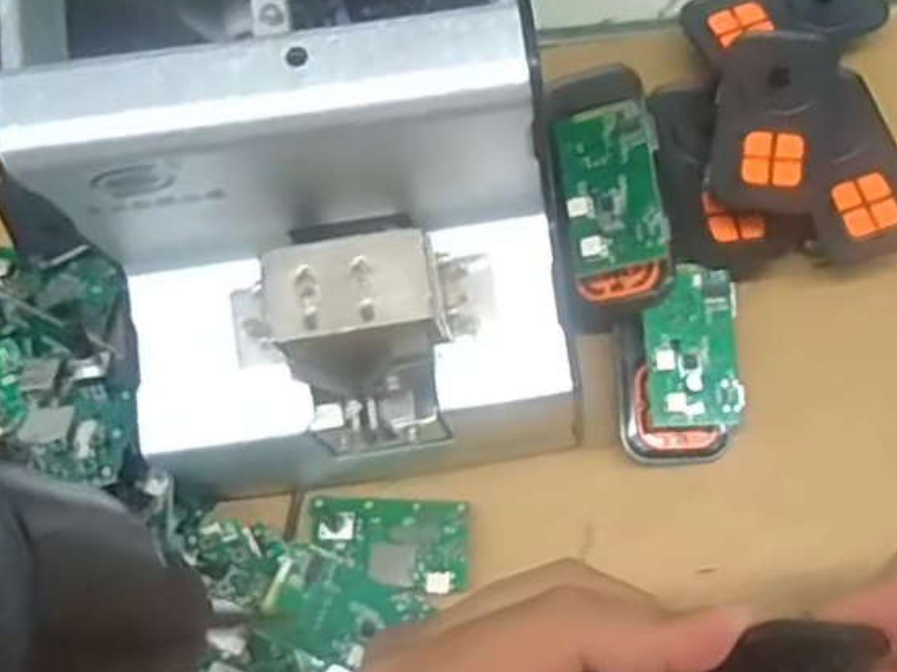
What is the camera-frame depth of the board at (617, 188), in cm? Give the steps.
Opposite edges: (596, 107), (620, 270)
Physical size across the line of sight: about 5.5 cm
Apparent size = sqrt((620 - 596)^2 + (270 - 107)^2) = 165 px
Focal length: about 990 px
Distance = focal length * physical size / apparent size = 990 * 5.5 / 165 = 33.0 cm
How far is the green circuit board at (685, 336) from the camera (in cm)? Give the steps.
Opposite edges: (682, 263), (699, 428)
Physical size across the line of sight: about 5.6 cm
Apparent size = sqrt((699 - 682)^2 + (428 - 263)^2) = 166 px
Distance = focal length * physical size / apparent size = 990 * 5.6 / 166 = 33.4 cm
